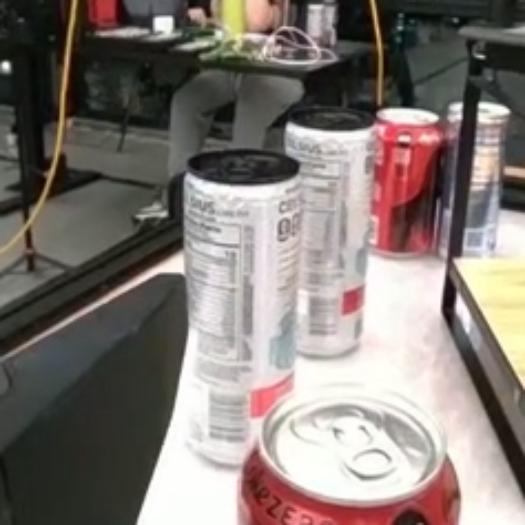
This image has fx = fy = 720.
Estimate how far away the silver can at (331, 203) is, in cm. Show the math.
Actual size ≈ 16.2 cm
Edge pixels: (331, 109), (331, 355)
Size in the image = 355 − 109 = 246 px
Distance = focal length × actual size ÷ size in the image = 720 × 16.2 ÷ 246 = 47.4 cm
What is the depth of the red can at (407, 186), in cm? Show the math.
Actual size ≈ 13.2 cm
Edge pixels: (404, 256), (412, 110)
Size in the image = √((412 − 404)² + (256 − 110)²) = 146 px
Distance = focal length × actual size ÷ size in the image = 720 × 13.2 ÷ 146 = 65.1 cm
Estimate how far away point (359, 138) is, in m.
0.439
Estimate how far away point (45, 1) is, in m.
2.357
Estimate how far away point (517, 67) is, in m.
1.173
